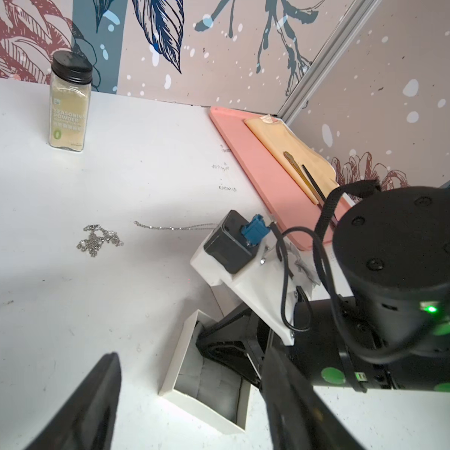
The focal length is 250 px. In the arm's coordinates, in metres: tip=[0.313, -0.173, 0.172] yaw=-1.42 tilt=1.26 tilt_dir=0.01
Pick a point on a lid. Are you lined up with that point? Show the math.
Lid: at (71, 64)
Going straight down, the gripper lands at: (109, 422)
Gap right in the image ≈ -0.128 m
Gap up in the image ≈ 0.285 m
Image right, in the arm's axes = (cos(yaw), sin(yaw)) = (cos(-1.42), sin(-1.42)) = (0.150, -0.989)
Image up, in the arm's axes = (-sin(yaw), cos(yaw)) = (0.989, 0.150)
Move = gap right × image right + gap up × image up = -0.128 × (0.150, -0.989) + 0.285 × (0.989, 0.150) = (0.263, 0.169) m
Target = tip + move = (0.313, -0.173) + (0.263, 0.169) = (0.576, -0.004) m
Distance to move = √(0.263² + 0.169²) = 0.313 m
Lined up (within 0.02 m)? 0.313 ≥ 0.02, so no
